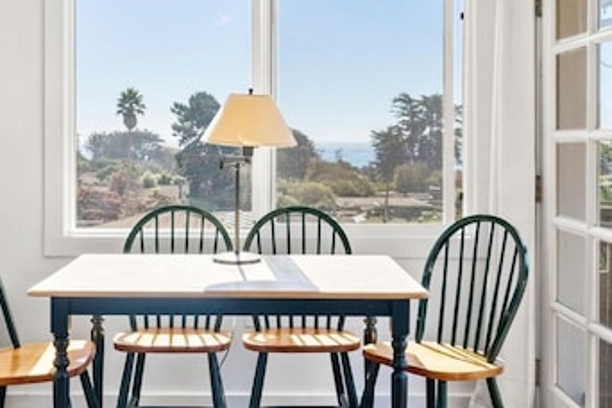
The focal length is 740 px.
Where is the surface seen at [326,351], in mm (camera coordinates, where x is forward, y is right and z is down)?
(2773, 70, 534)

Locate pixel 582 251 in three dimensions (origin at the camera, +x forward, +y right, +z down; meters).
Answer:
(2.87, 1.02, 0.17)

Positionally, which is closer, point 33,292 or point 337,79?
point 33,292

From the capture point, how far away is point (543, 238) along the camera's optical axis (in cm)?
312

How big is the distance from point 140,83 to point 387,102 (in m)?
1.15

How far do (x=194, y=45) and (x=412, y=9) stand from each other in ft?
3.35

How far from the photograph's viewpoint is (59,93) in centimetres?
319

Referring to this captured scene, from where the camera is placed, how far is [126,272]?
2584 mm

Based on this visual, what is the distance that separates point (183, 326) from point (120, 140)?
3.03 feet

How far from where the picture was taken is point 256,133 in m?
2.62

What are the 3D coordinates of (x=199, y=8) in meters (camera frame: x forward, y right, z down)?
(3.32, -0.49, -0.91)

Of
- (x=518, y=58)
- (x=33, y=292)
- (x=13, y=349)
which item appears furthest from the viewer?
(x=518, y=58)

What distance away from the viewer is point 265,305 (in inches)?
93.3

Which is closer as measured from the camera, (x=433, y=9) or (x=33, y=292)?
(x=33, y=292)

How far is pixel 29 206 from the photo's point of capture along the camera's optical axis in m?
3.22

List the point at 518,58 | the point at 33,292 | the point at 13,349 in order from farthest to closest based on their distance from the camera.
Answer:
1. the point at 518,58
2. the point at 13,349
3. the point at 33,292

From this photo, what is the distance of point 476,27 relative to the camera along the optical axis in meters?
3.31

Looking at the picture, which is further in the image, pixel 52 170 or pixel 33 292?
pixel 52 170

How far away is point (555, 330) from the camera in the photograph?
3.08 metres

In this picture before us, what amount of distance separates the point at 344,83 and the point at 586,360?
1.50 m

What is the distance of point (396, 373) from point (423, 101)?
1.44 metres

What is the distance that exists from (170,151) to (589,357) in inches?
75.0

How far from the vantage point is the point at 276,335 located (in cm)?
292
